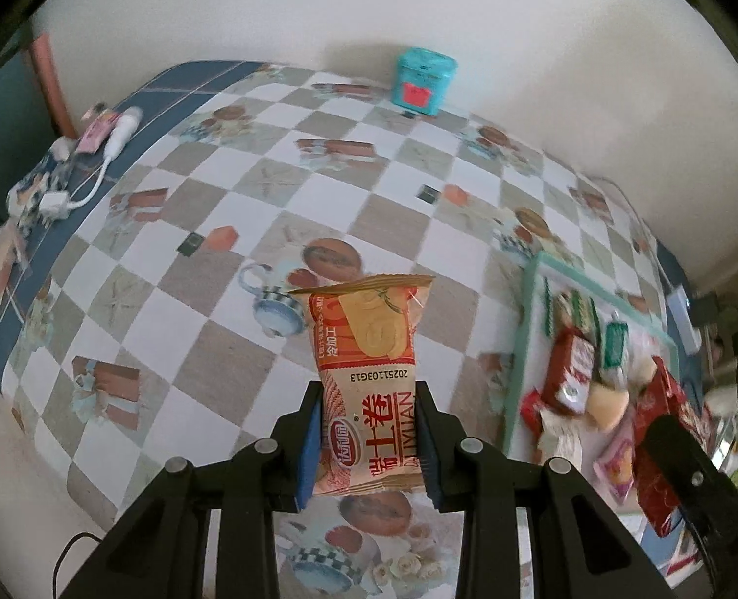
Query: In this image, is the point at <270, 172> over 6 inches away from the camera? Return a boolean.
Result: True
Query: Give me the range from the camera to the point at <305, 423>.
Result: About 8.4 centimeters.
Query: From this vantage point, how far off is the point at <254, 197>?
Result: About 27.4 centimeters.
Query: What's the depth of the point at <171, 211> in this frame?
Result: About 25.5 centimeters.
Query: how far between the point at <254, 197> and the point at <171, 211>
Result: About 9.3 centimeters.
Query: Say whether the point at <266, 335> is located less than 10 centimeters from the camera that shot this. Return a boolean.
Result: False
